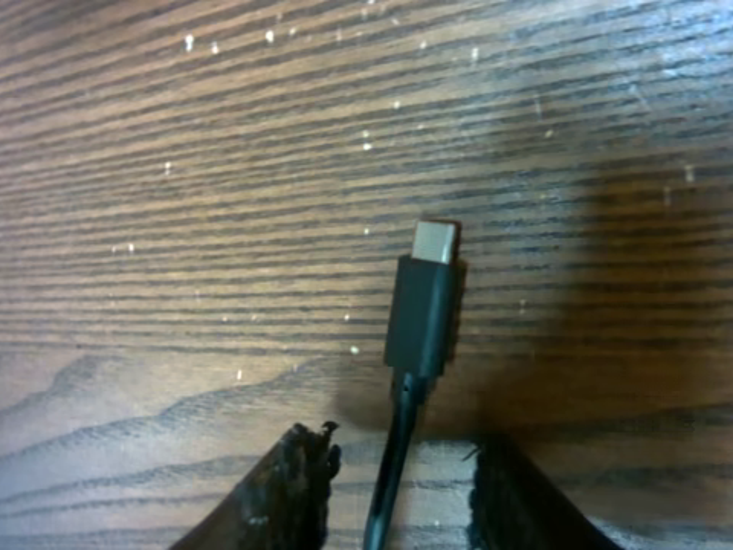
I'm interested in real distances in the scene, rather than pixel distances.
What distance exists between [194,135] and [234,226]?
2.2 centimetres

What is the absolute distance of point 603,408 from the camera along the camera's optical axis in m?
0.085

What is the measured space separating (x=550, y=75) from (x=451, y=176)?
0.023 meters

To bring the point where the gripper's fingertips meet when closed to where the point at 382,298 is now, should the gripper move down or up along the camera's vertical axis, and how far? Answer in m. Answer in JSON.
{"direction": "up", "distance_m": 0.030}

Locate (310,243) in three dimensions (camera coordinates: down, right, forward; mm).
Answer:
(-7, -11, 105)

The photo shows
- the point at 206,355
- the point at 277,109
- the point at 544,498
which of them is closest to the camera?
the point at 544,498

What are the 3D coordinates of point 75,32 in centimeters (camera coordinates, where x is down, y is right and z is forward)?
(-5.7, -6.8, 12.2)

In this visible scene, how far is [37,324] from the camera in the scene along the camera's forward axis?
153 millimetres

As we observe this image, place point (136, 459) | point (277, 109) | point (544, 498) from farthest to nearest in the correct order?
point (136, 459) → point (277, 109) → point (544, 498)

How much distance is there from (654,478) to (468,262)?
5.1 cm

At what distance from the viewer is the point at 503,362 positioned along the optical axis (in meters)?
0.092

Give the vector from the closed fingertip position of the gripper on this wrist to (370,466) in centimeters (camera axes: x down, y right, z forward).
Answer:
(0.8, -0.7, 1.6)

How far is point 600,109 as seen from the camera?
0.076 meters

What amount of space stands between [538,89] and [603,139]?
14 millimetres

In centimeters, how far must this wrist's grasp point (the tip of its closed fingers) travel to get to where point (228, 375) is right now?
5.1

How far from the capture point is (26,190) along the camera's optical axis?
142 mm

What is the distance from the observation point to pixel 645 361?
81 millimetres

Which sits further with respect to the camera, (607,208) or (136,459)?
(136,459)

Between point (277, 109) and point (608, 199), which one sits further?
point (277, 109)

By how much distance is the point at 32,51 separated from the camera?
12.9cm

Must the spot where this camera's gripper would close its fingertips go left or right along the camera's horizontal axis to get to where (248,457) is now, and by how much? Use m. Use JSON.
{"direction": "left", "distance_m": 0.037}

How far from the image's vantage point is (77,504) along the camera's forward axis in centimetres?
16.5

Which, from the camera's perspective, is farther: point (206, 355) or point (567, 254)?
point (206, 355)

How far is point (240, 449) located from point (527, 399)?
7.4 centimetres

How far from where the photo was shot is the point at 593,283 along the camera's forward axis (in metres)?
0.082

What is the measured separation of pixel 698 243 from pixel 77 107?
13.9cm

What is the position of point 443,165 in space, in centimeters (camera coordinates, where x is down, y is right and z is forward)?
(-2.0, 1.4, 8.9)
